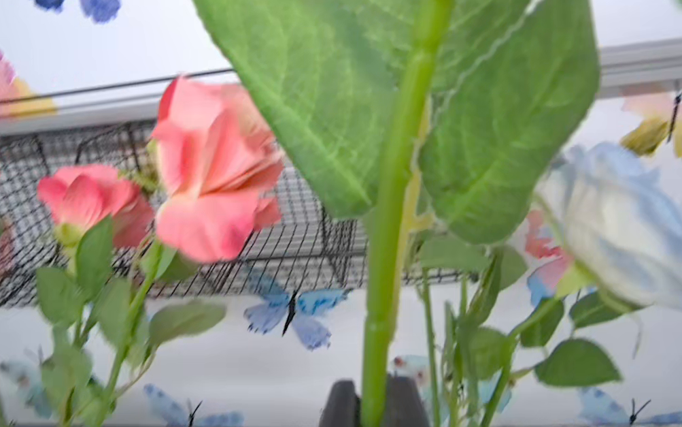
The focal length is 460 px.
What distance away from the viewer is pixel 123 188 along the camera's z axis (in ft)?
1.191

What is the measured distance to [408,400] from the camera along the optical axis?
0.091 meters

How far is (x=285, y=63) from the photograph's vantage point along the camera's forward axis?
3.03 inches

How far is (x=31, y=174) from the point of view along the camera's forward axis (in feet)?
1.742

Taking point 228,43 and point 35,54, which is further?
point 35,54

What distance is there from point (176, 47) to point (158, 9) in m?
0.039

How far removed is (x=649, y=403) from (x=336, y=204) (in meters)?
0.622

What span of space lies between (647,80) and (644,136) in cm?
6.7

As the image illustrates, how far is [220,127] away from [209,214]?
0.126ft

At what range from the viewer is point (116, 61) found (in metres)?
0.490

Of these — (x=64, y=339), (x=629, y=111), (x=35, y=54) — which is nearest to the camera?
(x=64, y=339)

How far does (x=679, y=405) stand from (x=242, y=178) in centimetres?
58.7

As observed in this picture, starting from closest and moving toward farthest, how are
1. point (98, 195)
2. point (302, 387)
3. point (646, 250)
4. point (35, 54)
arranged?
point (646, 250)
point (98, 195)
point (35, 54)
point (302, 387)

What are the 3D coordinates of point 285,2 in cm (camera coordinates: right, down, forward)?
(-0.9, -3.4, 7.5)

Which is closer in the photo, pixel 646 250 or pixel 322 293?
pixel 646 250

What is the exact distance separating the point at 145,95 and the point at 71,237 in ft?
0.652

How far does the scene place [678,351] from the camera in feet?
1.717

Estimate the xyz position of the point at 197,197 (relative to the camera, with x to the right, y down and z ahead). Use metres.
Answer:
(-0.067, -0.008, 0.218)

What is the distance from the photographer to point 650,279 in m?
0.197

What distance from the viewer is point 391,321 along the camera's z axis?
8.6 cm

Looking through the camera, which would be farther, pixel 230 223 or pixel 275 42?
pixel 230 223

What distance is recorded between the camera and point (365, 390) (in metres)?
0.089

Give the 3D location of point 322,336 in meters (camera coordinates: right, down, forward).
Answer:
(-0.021, 0.137, 0.586)
